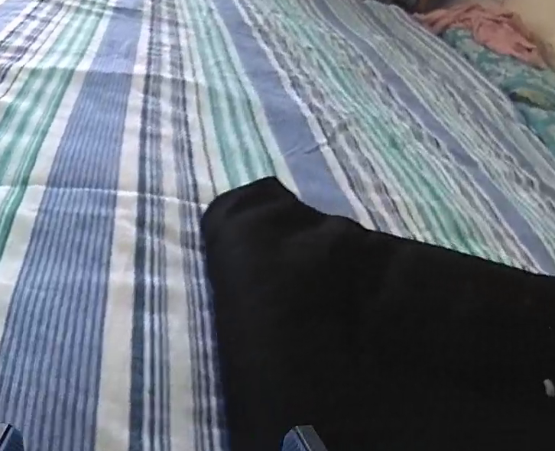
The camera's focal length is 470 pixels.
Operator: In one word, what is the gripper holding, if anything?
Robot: Nothing
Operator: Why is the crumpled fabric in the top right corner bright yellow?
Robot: The crumpled fabric in the top right corner is pink, not bright yellow.
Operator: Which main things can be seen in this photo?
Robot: Striped bedding, black cloth, pink fabric, teal patterned fabric, gripper tips
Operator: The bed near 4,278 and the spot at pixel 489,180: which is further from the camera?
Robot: spot at pixel 489,180
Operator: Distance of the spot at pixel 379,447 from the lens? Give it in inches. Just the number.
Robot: 7.6
